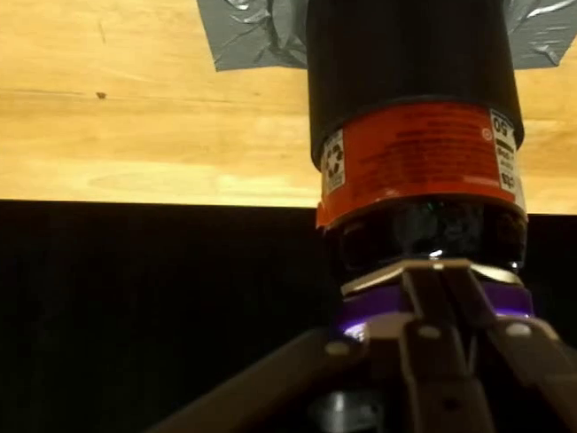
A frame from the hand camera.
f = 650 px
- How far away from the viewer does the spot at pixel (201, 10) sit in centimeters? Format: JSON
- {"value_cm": 27}
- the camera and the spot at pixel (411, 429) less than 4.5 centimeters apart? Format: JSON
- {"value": false}
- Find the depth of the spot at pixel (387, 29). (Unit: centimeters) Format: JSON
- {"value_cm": 22}
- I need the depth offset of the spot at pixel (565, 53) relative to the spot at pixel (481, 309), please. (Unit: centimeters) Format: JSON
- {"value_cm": 16}
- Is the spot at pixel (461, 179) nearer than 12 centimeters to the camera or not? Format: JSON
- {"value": false}
